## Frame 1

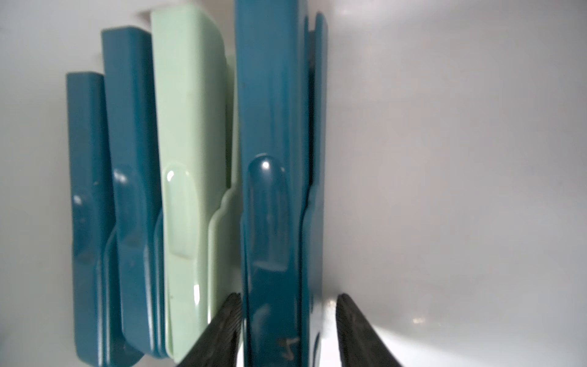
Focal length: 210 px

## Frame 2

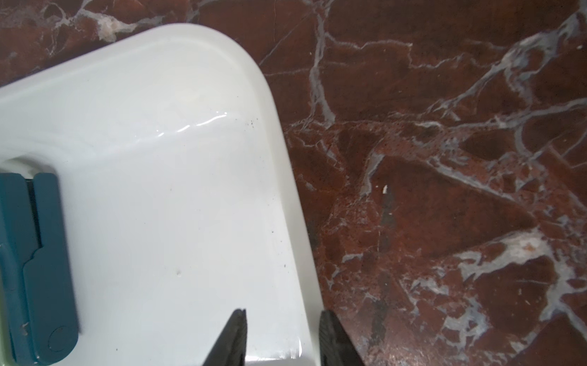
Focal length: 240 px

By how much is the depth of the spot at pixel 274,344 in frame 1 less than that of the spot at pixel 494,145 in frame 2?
3.5 in.

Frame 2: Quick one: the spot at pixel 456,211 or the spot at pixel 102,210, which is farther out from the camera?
The spot at pixel 102,210.

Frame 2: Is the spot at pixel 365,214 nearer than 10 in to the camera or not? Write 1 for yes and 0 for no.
1

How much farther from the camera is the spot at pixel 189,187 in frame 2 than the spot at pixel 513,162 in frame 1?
4.4 in.

